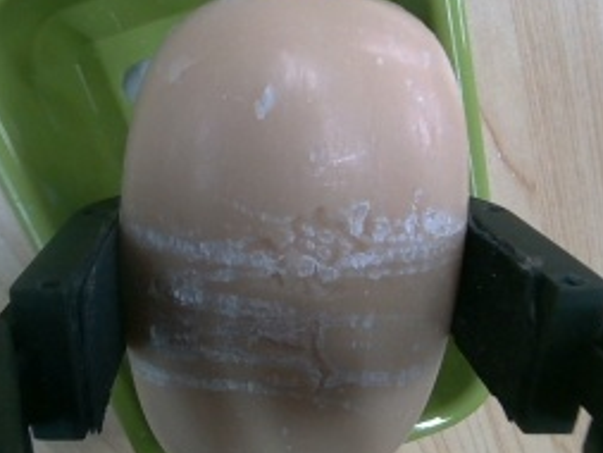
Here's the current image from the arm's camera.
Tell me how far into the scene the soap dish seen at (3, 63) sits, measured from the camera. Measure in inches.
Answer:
Somewhere near 3.6 inches.
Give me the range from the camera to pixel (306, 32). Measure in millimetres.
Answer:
71 millimetres, roughly.
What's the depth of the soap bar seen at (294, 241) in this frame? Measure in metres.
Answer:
The camera is 0.074 metres from the soap bar seen at (294, 241).
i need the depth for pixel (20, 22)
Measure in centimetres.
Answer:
It's roughly 9.3 centimetres from the lens.
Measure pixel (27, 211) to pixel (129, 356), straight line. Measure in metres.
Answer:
0.035 metres or so.
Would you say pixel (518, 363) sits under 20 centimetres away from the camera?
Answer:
Yes.
